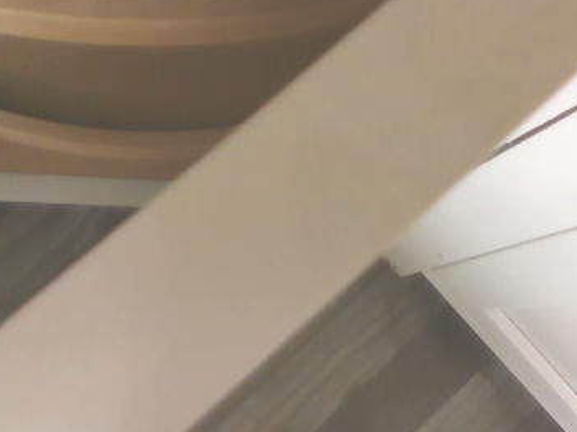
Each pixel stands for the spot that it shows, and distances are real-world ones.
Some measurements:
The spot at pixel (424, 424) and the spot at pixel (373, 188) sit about 0.822 metres from each other.
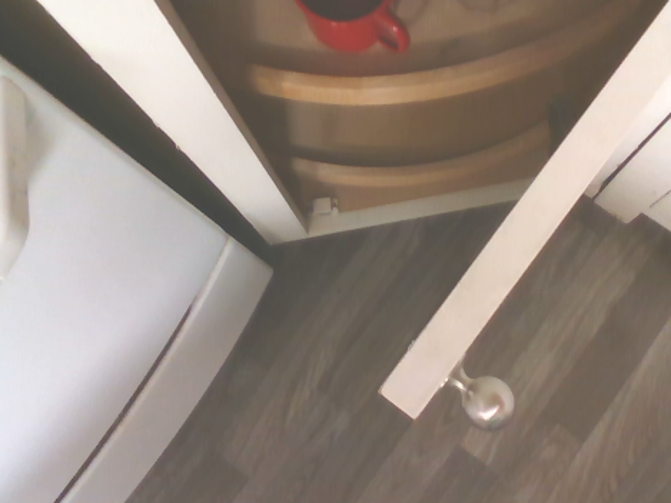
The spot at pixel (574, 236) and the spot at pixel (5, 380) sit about 0.757 metres from each other.
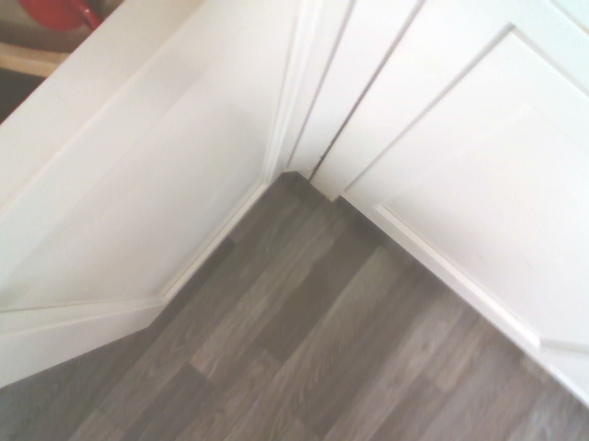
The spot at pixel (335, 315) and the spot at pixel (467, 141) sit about 0.515 metres from each other.
